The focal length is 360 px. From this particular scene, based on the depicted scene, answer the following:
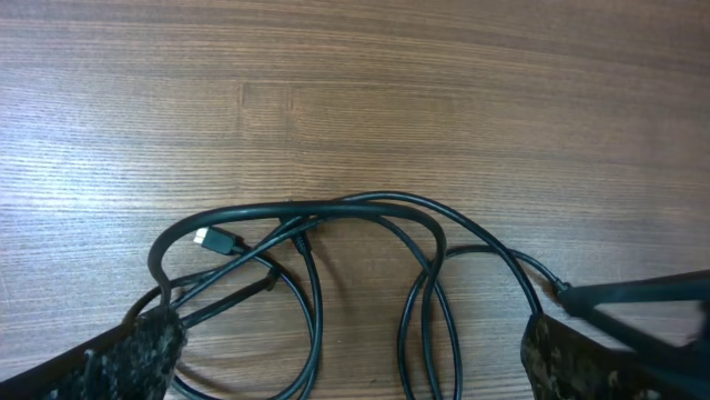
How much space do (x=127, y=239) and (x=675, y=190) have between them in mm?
469

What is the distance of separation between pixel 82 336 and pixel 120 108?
154 mm

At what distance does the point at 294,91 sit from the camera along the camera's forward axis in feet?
0.909

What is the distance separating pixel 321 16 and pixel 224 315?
240 millimetres

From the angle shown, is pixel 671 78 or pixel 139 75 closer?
pixel 139 75

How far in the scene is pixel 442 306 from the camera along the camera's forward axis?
0.276m

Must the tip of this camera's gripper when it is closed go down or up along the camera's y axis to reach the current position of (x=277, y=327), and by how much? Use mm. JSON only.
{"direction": "down", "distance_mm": 55}

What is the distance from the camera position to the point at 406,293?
274mm

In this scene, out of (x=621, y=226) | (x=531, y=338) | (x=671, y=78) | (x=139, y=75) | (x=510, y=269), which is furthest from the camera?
(x=671, y=78)

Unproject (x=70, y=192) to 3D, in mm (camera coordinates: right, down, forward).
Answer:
(-191, -6, 238)

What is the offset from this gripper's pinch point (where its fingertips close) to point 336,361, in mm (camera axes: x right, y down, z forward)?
(-13, 82, 163)

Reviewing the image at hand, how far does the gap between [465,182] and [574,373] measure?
0.231 meters

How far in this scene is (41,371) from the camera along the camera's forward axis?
2.33 inches

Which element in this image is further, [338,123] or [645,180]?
[645,180]

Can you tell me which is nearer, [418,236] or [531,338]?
[531,338]

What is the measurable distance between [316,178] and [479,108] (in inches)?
6.04

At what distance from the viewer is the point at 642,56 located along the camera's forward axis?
35.0 centimetres

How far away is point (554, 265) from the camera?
30.2cm

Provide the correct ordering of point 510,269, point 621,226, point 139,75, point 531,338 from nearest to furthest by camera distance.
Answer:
point 531,338
point 139,75
point 510,269
point 621,226

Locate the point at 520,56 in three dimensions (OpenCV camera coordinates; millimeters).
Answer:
(149, -130, 322)

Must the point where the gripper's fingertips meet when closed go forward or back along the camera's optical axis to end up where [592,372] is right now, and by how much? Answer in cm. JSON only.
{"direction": "back", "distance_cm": 2.6}

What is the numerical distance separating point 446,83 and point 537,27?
0.113 m

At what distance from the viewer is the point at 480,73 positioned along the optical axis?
312 millimetres

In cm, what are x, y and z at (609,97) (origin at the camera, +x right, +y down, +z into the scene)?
(24.0, -9.8, 33.6)

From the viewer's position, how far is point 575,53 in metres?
0.334

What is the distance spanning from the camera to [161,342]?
0.086 m

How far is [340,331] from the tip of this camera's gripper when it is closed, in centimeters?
17.7
